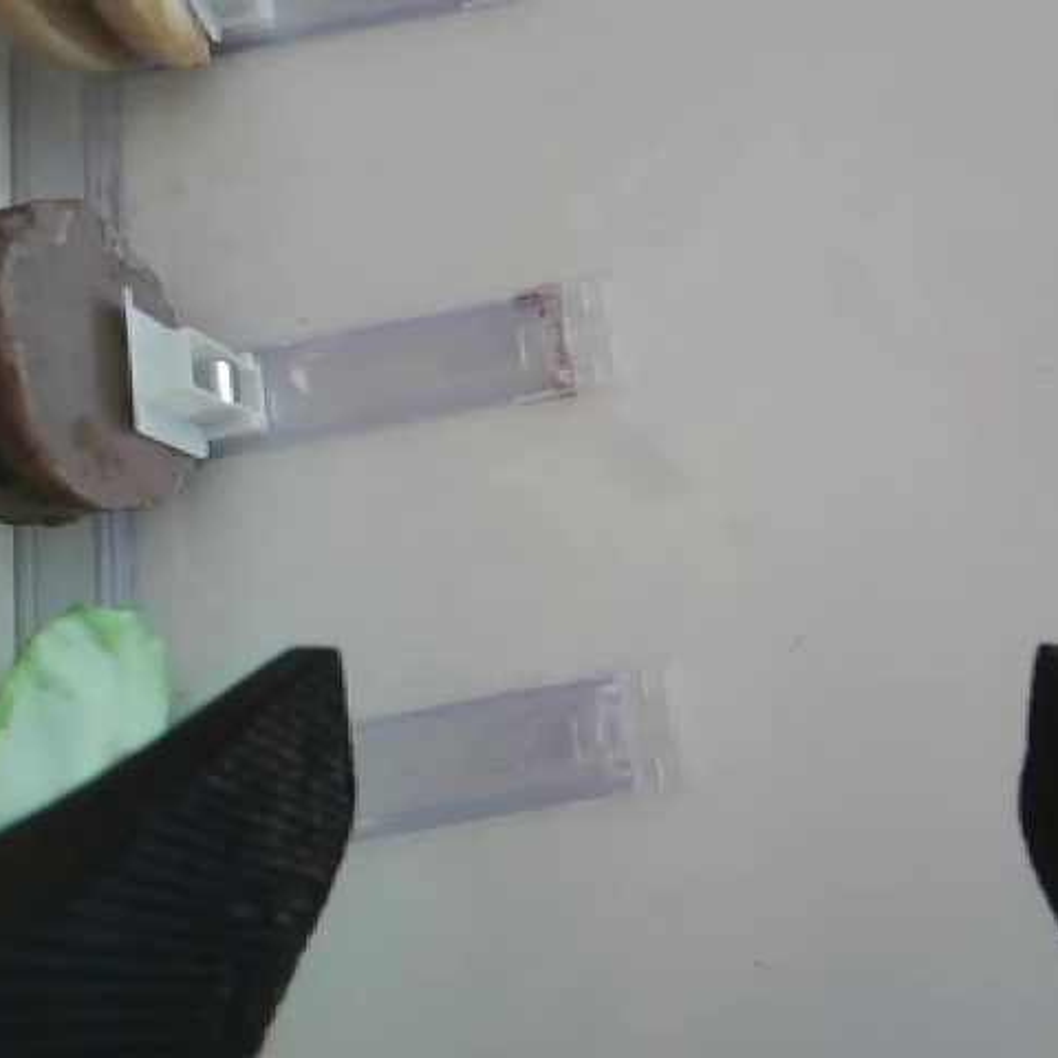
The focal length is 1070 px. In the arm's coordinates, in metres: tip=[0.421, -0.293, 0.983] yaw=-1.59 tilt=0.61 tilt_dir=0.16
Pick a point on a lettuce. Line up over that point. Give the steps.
Lettuce: at (67, 708)
Going straight down, the gripper lands at: (765, 731)
Error right in the image ≈ -0.164 m
Error up in the image ≈ 0.004 m
Image right, in the arm's axes = (cos(yaw), sin(yaw)) = (cos(-1.59), sin(-1.59)) = (-0.019, -1.000)
Image up, in the arm's axes = (-sin(yaw), cos(yaw)) = (1.000, -0.019)
Move = error right × image right + error up × image up = -0.164 × (-0.019, -1.000) + 0.004 × (1.000, -0.019) = (0.007, 0.164) m
New position = tip + move = (0.421, -0.293) + (0.007, 0.164) = (0.428, -0.129) m
Distance to move = √(0.007² + 0.164²) = 0.164 m
Lined up already (within 0.02 m)? 0.164 ≥ 0.02, so no
